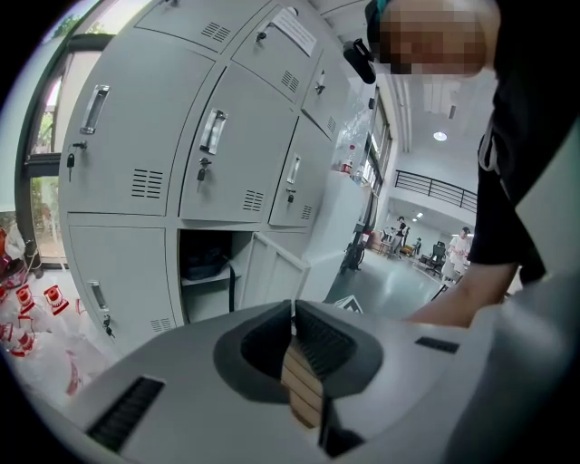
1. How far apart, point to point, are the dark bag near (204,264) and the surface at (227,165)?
Approximately 13.5 in.
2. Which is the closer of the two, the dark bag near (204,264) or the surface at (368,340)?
That would be the surface at (368,340).
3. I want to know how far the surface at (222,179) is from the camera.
About 12.7 in.
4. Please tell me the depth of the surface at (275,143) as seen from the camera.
Looks like 15.7 in.
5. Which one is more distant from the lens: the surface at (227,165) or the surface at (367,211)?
The surface at (367,211) is more distant.
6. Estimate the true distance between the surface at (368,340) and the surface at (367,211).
94.0 in or so.
